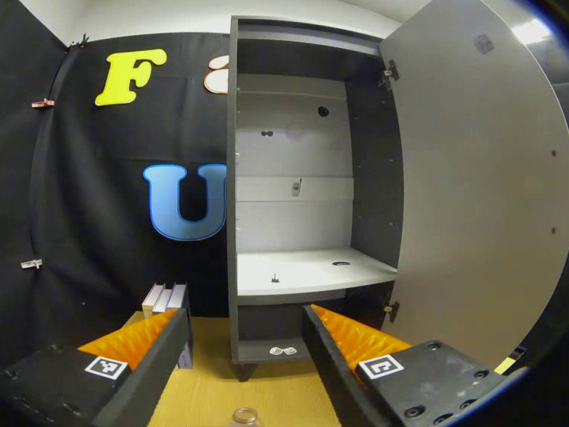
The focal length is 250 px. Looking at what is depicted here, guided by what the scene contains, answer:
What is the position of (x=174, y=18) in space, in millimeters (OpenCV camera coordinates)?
(-468, -1047, 696)

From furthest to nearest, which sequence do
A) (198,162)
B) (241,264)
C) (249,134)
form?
(198,162), (249,134), (241,264)

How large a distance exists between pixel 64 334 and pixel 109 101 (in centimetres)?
118.5

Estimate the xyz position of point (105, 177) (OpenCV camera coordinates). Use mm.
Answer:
(-636, -139, 692)

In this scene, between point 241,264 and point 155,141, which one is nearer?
point 241,264

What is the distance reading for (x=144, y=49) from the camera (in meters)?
0.666

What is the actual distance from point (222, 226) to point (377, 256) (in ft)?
1.696

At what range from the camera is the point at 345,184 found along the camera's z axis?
733 millimetres

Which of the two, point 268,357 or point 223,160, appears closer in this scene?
point 268,357

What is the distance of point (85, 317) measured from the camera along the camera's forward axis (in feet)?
2.309

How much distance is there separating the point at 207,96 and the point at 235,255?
72.2cm

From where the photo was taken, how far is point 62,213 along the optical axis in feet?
2.081

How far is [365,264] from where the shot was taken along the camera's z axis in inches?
22.26

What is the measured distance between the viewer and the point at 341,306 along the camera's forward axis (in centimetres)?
71.9

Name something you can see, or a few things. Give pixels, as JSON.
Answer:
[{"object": "table", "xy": [215, 390]}]

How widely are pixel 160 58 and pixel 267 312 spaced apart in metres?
1.135

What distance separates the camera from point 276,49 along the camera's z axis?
45.0 centimetres

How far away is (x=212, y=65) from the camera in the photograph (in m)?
0.757
